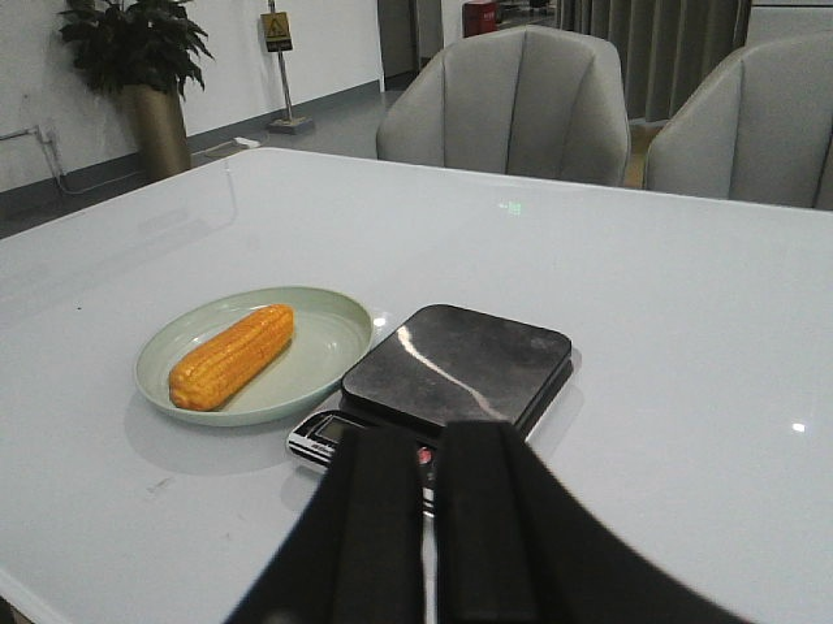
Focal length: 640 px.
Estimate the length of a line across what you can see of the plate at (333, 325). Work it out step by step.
Physical size ≈ 19.2 cm
Edges: (138, 386), (373, 327)
Size in the image = √((373 - 138)² + (386 - 327)²) = 242 px
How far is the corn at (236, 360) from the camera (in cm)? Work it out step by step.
Physical size ≈ 4.4 cm
Edges: (217, 336), (250, 379)
Size in the image = √((250 - 217)² + (379 - 336)²) = 54 px
Distance from the camera = focal length · physical size / size in the image = 640 · 4.4 / 54 = 52.1 cm
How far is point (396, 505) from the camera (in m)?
0.097
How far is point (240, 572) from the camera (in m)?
0.373
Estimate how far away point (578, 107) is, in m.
1.137
